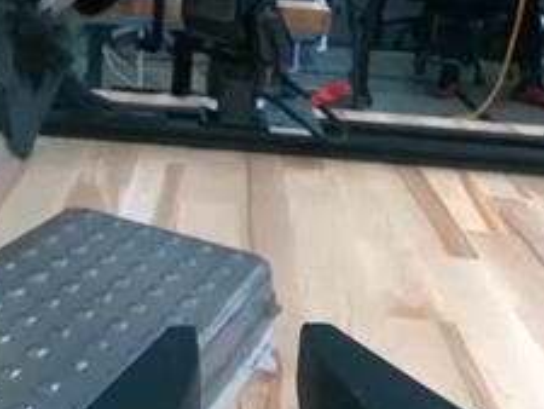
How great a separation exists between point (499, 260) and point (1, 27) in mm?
376

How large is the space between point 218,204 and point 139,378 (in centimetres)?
54.4

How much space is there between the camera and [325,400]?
0.305 feet

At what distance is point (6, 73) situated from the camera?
401 millimetres

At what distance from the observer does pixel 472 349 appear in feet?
1.501

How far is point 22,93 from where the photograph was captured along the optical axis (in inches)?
16.01

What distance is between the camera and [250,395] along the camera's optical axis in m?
0.391

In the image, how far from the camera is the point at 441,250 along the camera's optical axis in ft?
1.926

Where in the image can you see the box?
[22,354]

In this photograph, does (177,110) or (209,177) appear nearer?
(209,177)

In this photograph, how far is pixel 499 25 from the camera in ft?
12.073

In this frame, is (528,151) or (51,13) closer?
(51,13)

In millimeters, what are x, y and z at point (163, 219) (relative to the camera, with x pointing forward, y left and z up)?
(592, 84, -11)

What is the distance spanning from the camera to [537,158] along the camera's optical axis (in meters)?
0.779

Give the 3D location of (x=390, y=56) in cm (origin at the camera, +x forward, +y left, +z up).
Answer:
(387.9, -55.7, 70.6)

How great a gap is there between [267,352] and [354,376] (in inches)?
13.54

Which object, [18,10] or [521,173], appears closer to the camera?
[18,10]

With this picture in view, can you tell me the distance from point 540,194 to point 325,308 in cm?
32.5
